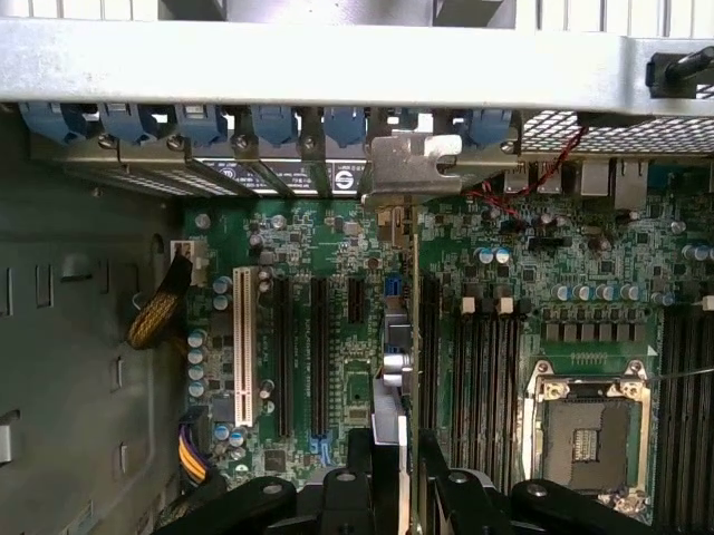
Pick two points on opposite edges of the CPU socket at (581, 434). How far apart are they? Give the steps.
Actual size ~ 7.7 cm
Endpoints: (523, 432), (649, 438)
Size in the image = sqrt((649 - 523)**2 + (438 - 432)**2) = 126 px
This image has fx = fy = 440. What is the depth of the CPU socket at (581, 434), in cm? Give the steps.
Distance from the camera = focal length * actual size / size in the image = 440 * 7.7 / 126 = 26.9 cm
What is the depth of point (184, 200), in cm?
24.1
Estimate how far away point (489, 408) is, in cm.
25.1
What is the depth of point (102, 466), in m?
0.174
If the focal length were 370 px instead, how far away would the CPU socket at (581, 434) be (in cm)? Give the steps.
Distance from the camera = focal length * actual size / size in the image = 370 * 7.7 / 126 = 22.6 cm
